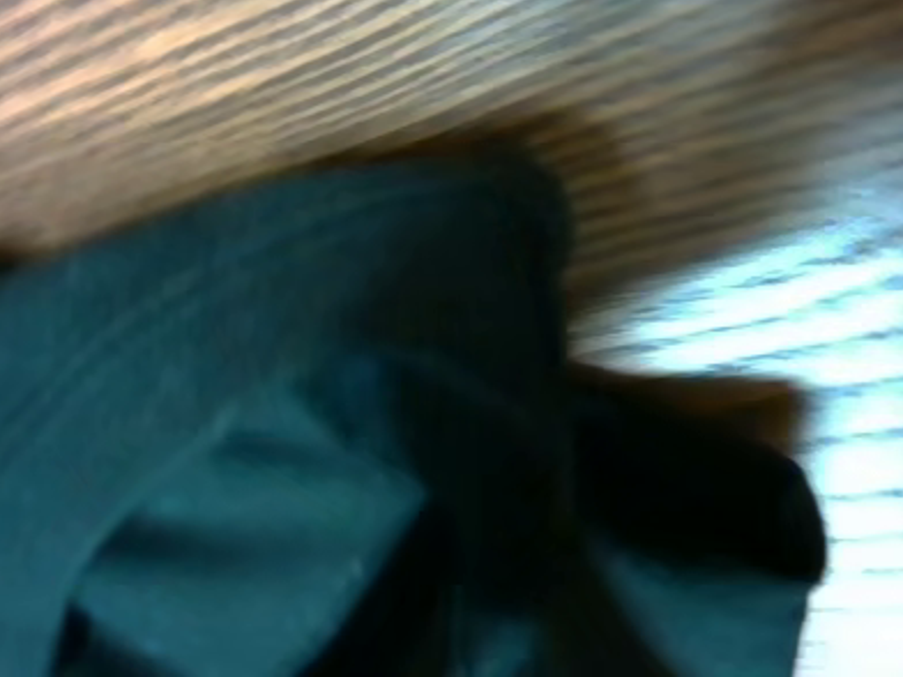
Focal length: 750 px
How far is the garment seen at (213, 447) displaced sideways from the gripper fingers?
0.044 metres to the left
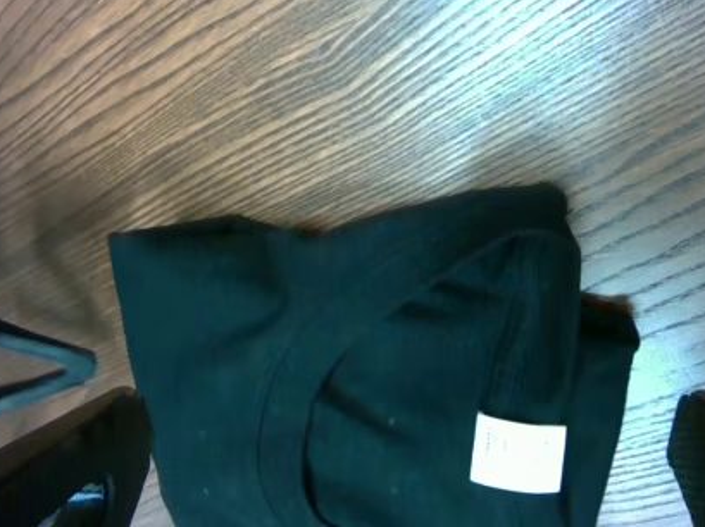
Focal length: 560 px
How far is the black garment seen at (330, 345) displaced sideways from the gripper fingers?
0.036 metres to the left
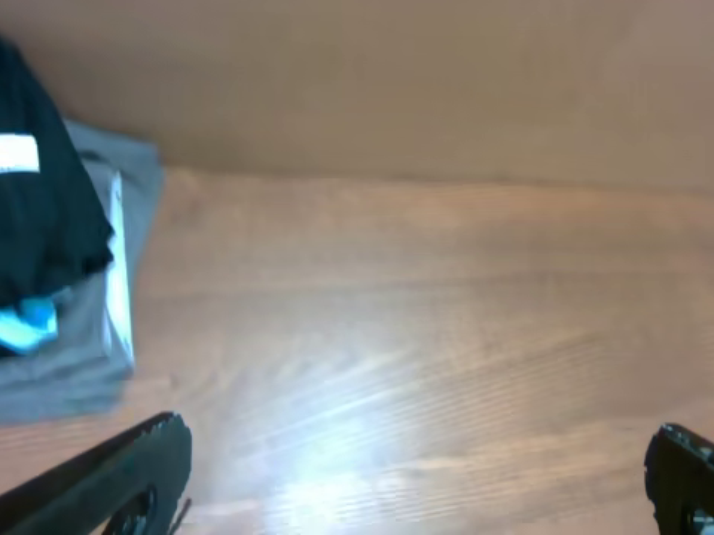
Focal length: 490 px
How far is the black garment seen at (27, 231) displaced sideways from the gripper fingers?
0.277 metres to the left
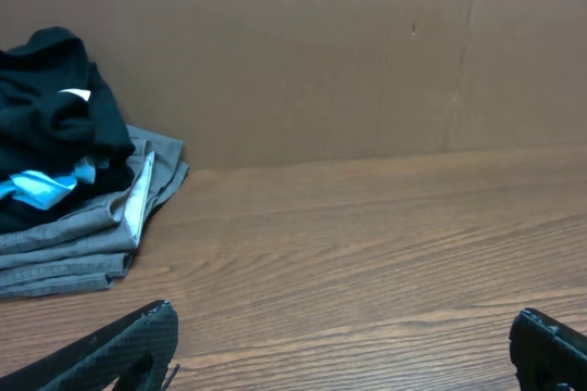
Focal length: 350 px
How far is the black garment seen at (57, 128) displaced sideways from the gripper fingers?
0.267 metres to the left
